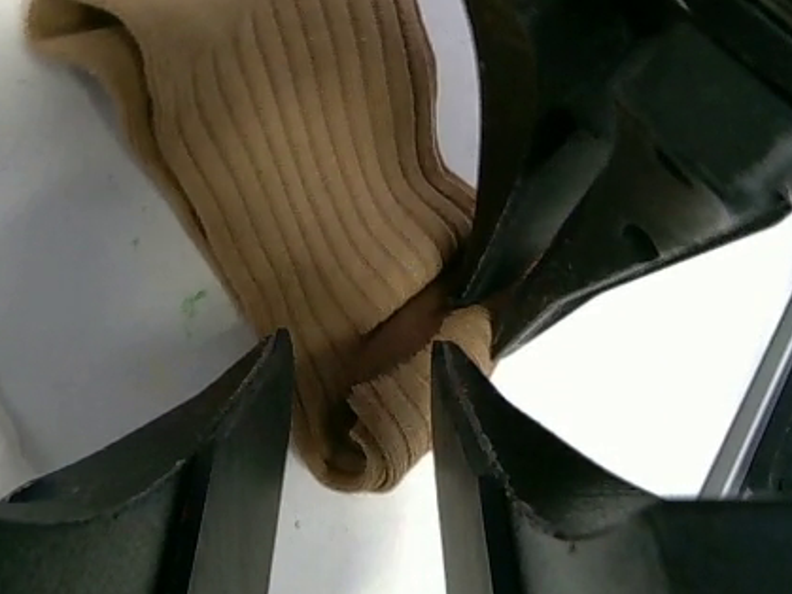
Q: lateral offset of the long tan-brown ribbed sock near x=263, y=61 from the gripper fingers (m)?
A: left by 0.022
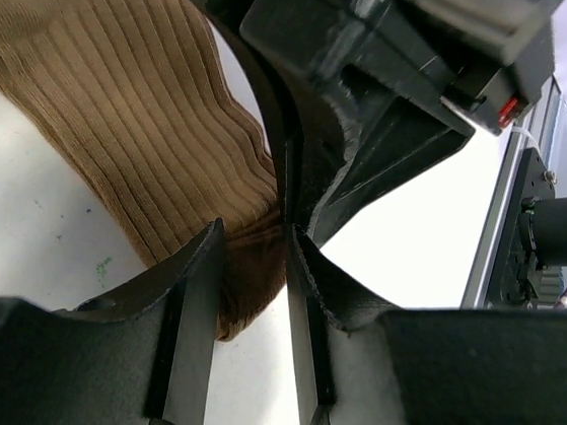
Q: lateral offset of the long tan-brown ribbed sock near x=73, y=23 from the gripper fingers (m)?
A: left by 0.067
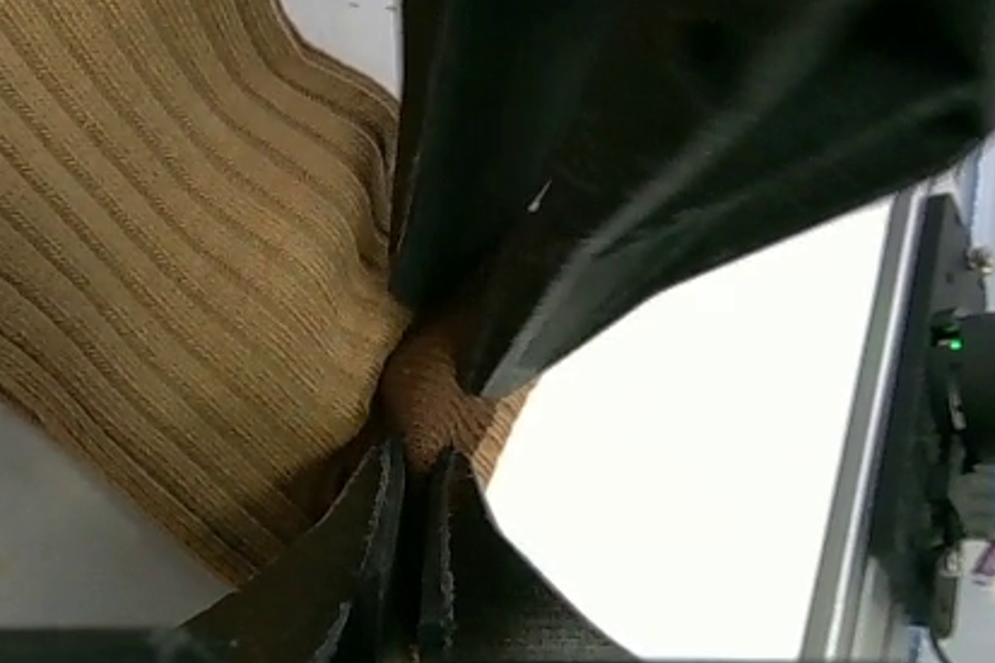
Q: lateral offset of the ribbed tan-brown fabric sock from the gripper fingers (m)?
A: left by 0.051
